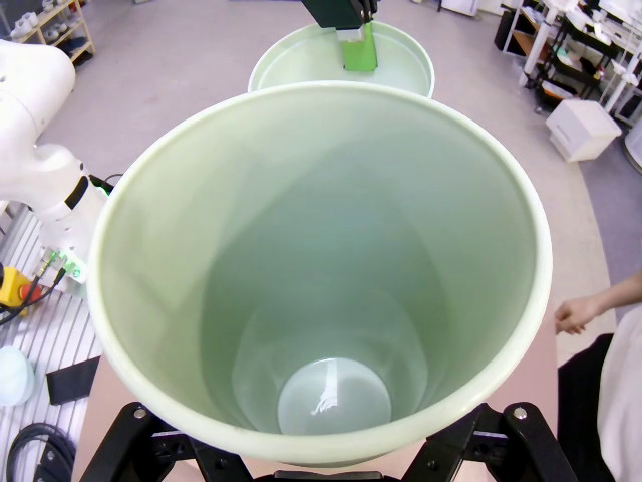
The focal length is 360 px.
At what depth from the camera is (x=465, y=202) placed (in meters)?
0.10

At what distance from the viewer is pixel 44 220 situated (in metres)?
0.45

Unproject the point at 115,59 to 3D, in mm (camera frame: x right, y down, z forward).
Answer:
(-1634, -1475, 2233)

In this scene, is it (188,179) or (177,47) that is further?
(177,47)

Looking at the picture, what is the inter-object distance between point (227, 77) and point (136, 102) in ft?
1.95

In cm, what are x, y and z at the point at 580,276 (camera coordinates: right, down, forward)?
(122.5, 13.0, 145.6)

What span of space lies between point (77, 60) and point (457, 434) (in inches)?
136.32

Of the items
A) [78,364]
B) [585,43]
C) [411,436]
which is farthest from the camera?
[585,43]

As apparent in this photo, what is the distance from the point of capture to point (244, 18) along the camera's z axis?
2.50 metres

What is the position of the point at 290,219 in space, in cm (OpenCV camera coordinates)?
(-1.3, -1.1, 13.7)

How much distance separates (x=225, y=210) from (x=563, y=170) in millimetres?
2264

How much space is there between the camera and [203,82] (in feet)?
6.62

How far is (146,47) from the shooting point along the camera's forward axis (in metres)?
2.29

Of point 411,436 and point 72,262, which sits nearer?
point 411,436

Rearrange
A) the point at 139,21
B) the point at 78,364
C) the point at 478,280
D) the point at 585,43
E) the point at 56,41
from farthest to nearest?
1. the point at 139,21
2. the point at 56,41
3. the point at 585,43
4. the point at 78,364
5. the point at 478,280

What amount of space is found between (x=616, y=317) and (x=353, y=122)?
6.174 ft

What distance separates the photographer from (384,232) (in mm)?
134

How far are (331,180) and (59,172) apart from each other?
49.5cm

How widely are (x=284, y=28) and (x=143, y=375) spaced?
2.90 meters

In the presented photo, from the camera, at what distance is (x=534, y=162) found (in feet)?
5.96

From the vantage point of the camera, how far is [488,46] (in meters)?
2.47

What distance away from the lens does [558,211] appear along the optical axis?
1648mm

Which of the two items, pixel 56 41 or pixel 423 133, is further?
pixel 56 41
